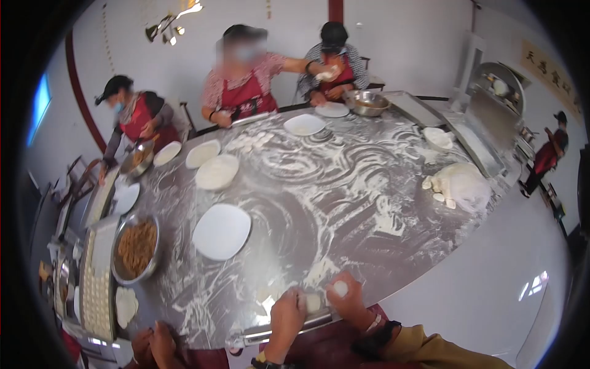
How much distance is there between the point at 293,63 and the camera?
2.664 ft

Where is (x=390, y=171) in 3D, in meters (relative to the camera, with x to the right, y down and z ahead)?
(0.312, -0.074, 0.652)

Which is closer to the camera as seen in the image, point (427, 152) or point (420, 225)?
point (420, 225)

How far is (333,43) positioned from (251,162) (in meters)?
0.765

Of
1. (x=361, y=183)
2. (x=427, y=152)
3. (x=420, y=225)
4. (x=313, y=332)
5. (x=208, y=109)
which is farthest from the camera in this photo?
(x=208, y=109)

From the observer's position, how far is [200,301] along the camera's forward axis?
38.9 centimetres

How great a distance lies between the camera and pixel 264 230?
0.526m

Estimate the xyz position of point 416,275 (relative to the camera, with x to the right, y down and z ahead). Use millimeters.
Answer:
(297, 227, 411)

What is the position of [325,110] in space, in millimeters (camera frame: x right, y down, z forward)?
(99, -430, 929)

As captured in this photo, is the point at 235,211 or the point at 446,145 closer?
the point at 235,211

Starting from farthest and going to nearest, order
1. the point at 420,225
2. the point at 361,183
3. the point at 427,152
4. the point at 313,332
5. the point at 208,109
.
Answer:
the point at 208,109 → the point at 427,152 → the point at 361,183 → the point at 420,225 → the point at 313,332

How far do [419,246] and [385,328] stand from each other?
279 millimetres

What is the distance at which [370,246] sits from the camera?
1.580 ft

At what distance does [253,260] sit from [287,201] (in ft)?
0.685

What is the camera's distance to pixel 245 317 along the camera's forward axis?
370mm

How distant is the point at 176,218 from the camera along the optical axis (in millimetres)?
560

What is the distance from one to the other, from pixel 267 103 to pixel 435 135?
3.248 feet

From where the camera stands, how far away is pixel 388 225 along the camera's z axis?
0.518 m

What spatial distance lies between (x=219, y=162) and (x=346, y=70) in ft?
3.024

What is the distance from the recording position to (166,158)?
2.547ft

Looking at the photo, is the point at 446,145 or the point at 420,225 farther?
the point at 446,145

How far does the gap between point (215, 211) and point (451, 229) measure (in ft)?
2.576

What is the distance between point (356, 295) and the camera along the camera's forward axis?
0.312 m
